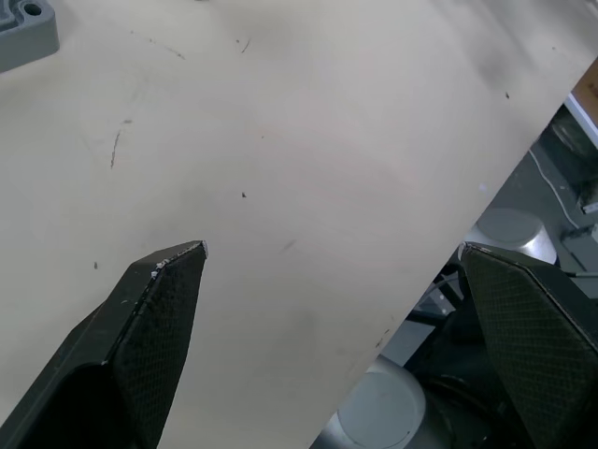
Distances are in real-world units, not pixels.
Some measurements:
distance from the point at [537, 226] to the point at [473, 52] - 25 centimetres.
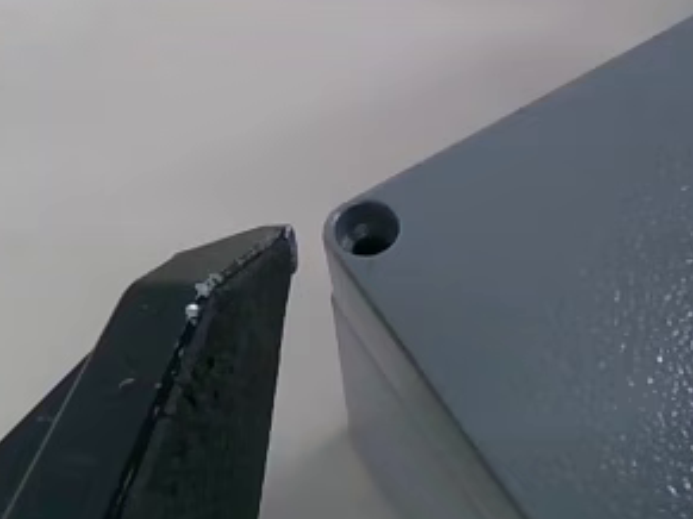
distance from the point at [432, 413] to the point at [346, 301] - 2 centimetres.
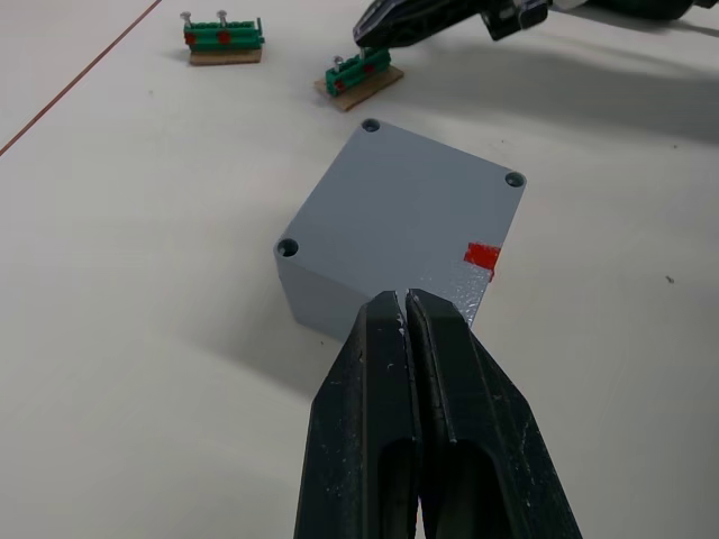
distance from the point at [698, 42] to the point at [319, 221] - 35 centimetres.
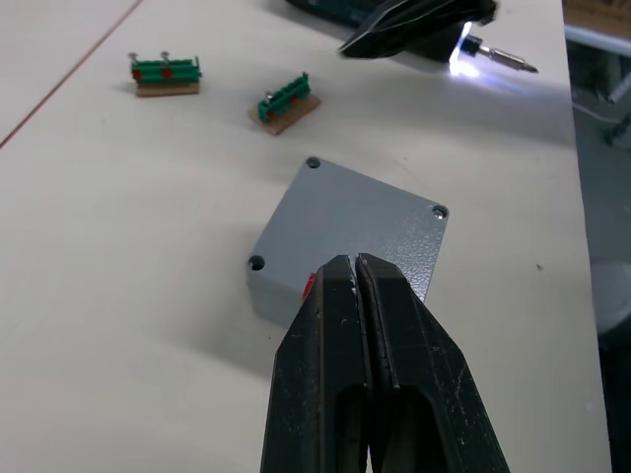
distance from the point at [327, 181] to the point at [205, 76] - 17 centimetres.
